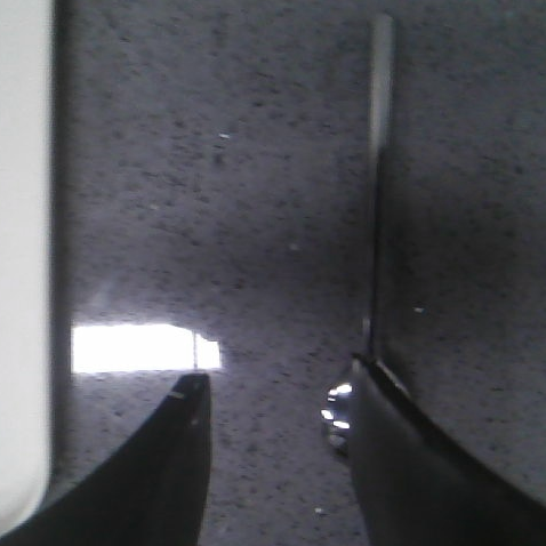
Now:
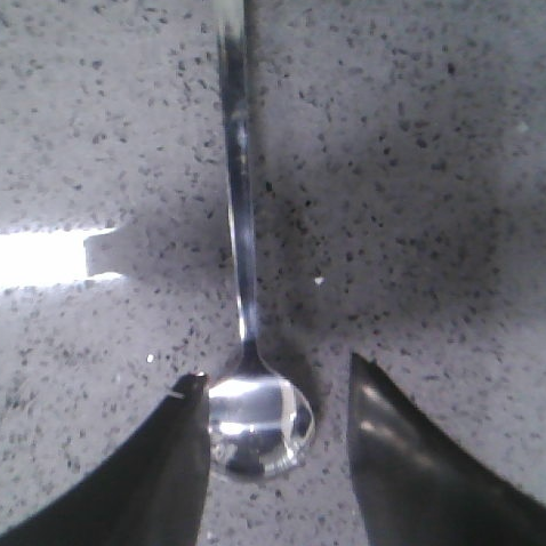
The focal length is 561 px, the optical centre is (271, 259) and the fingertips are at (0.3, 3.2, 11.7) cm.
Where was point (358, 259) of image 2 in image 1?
[447, 296]
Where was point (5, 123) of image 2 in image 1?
[221, 192]
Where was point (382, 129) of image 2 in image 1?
[469, 209]
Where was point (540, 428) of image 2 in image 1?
out of view
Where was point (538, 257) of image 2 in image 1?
out of view
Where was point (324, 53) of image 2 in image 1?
[435, 156]
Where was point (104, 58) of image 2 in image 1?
[292, 154]
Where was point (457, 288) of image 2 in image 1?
[519, 321]
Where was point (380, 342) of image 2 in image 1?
[461, 359]
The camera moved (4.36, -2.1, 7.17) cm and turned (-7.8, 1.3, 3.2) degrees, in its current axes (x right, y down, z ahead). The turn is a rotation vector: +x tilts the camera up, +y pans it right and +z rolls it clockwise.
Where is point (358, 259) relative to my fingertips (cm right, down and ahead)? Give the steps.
Match in image 1: (447, 296)
Lens distortion: small
Corrected for the turn = (447, 296) rotated by (7.8, -1.3, -3.2) degrees = (433, 210)
Shift in x = 433 - 358 = 75 px
Pixels from centre = 433 - 271 = 162 px
Depth = (focal length · move right - pixels from centre · move ahead) / shift = (561 · 4.36 - 162 · 7.17) / 75 = (2445.96 - 1161.54) / 75 = 1284.42 / 75 = 17.1 cm
Right of the camera = (x - centre x) · depth / focal length = (358 - 271) · 17.1 / 561 = 2.7 cm
Down from the camera = (y - centre y) · depth / focal length = (259 - 259) · 17.1 / 561 = 0.0 cm
From the fingertips = (right, down, depth) - fingertips = (2.7, 0.0, 17.1) - (0.3, 3.2, 11.7) = (2.4, -3.2, 5.4) cm
Between the fingers? no
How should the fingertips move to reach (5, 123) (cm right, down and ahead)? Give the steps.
Match in image 1: (221, 192)
Lens distortion: small
Corrected for the turn = (221, 192) rotated by (7.8, -1.3, -3.2) degrees = (201, 116)
Shift in x = 201 - 5 = 196 px
Pixels from centre = 201 - 271 = -70 px
Depth = (focal length · move right - pixels from centre · move ahead) / shift = (561 · 4.36 - (-70) · 7.17) / 196 = (2445.96 - (-501.9)) / 196 = 2947.86 / 196 = 15.0 cm
Right of the camera = (x - centre x) · depth / focal length = (5 - 271) · 15.0 / 561 = -7.1 cm
Down from the camera = (y - centre y) · depth / focal length = (123 - 259) · 15.0 / 561 = -3.6 cm
From the fingertips = (right, down, depth) - fingertips = (-7.1, -3.6, 15.0) - (0.3, 3.2, 11.7) = (-7.4, -6.8, 3.3) cm
Between the fingers? no
